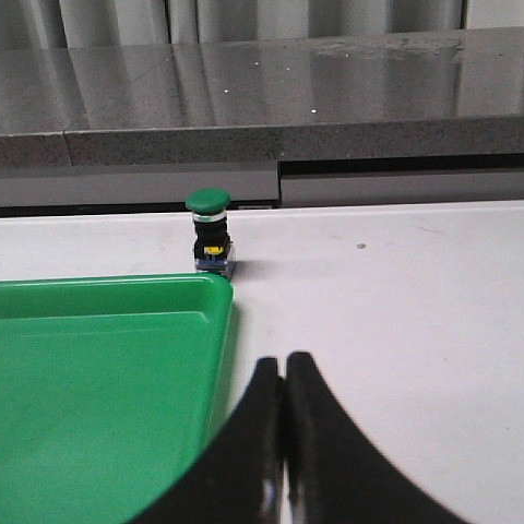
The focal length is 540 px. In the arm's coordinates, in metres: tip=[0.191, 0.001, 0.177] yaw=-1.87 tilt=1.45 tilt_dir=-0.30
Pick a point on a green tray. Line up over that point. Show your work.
Green tray: pixel (76, 386)
Spot straight below the gripper: below the picture
Offset right in the picture ≈ -0.154 m
Offset up in the picture ≈ 0.198 m
Picture right, in the arm's axes = (cos(yaw), sin(yaw)) = (cos(-1.87), sin(-1.87)) = (-0.295, -0.956)
Picture up, in the arm's axes = (-sin(yaw), cos(yaw)) = (0.956, -0.295)
Move = offset right × picture right + offset up × picture up = -0.154 × (-0.295, -0.956) + 0.198 × (0.956, -0.295) = (0.235, 0.089) m
Target = tip + move = (0.191, 0.001) + (0.235, 0.089) = (0.426, 0.090) m
Distance to move = √(0.235² + 0.089²) = 0.251 m
Lined up before the move (within 0.02 m)? 0.251 ≥ 0.02, so no
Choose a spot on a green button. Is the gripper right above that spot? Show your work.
Green button: pixel (204, 201)
Spot straight below the gripper: below the picture
Offset right in the picture ≈ -0.072 m
Offset up in the picture ≈ 0.329 m
Picture right, in the arm's axes = (cos(yaw), sin(yaw)) = (cos(-1.87), sin(-1.87)) = (-0.295, -0.956)
Picture up, in the arm's axes = (-sin(yaw), cos(yaw)) = (0.956, -0.295)
Move = offset right × picture right + offset up × picture up = -0.072 × (-0.295, -0.956) + 0.329 × (0.956, -0.295) = (0.336, -0.028) m
Target = tip + move = (0.191, 0.001) + (0.336, -0.028) = (0.527, -0.027) m
Distance to move = √(0.336² + (-0.028)²) = 0.337 m
Lined up (within 0.02 m)? 0.337 ≥ 0.02, so no
